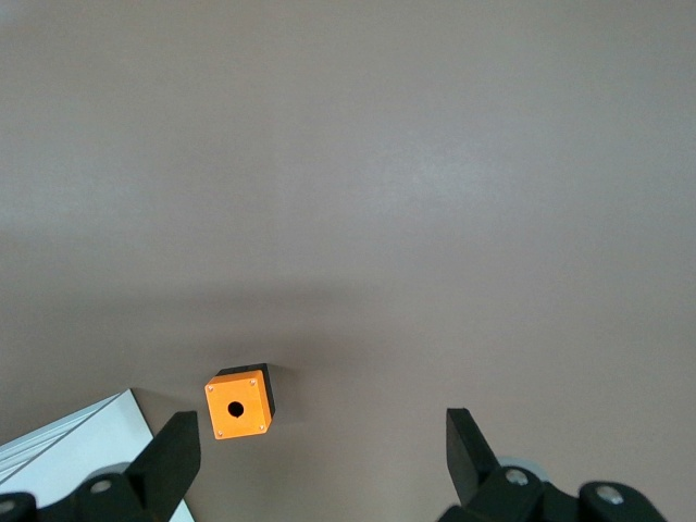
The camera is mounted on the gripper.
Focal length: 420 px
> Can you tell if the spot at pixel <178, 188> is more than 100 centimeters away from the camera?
No.
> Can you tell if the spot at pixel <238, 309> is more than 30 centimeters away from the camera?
Yes.
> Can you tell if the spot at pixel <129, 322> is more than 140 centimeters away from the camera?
No.
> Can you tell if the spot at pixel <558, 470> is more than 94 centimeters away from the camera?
No.
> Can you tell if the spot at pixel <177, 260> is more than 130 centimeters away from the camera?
No.
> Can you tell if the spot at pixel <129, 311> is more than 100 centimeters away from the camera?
No.
